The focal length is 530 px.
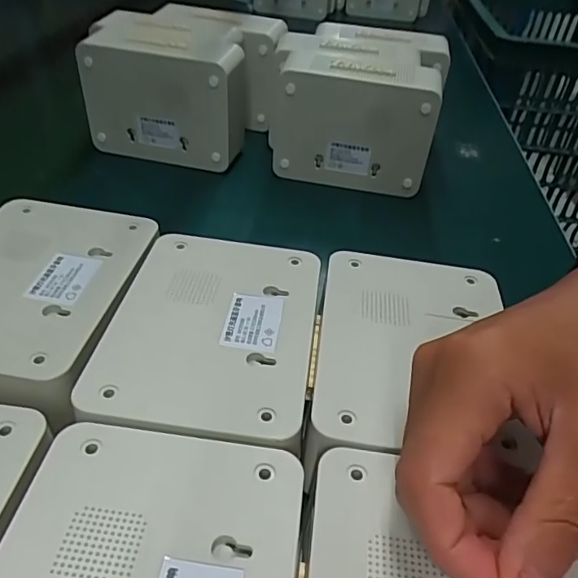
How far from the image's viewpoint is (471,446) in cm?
16.8

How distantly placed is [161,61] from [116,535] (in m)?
0.376

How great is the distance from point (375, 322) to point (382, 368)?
3.2cm

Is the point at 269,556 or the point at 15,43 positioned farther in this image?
the point at 15,43

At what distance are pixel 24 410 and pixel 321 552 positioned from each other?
136mm

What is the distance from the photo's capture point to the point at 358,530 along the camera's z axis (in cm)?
19.8

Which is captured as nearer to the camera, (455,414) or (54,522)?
(455,414)

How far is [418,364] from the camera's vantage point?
0.200 meters

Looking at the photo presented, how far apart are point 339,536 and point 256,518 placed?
0.104ft

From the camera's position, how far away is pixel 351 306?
297 millimetres

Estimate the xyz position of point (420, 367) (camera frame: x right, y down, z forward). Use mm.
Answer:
(49, 29, 197)

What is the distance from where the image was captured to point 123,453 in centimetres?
21.7

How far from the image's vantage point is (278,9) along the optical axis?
3.197ft

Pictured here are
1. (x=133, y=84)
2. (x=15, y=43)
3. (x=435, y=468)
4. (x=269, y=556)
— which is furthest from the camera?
(x=15, y=43)

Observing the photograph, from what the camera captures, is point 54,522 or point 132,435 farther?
point 132,435

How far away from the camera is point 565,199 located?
86.6cm

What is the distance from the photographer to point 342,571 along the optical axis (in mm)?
188

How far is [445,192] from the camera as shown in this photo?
57.3 cm

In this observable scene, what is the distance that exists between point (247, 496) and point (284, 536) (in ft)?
0.067

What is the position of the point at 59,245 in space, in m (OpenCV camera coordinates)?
(-0.137, -0.026, 0.316)

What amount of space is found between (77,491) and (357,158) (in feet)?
1.210

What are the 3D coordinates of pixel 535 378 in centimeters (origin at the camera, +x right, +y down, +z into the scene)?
(8.0, 2.9, 17.2)

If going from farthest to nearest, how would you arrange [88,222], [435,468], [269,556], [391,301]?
[88,222] > [391,301] > [269,556] > [435,468]
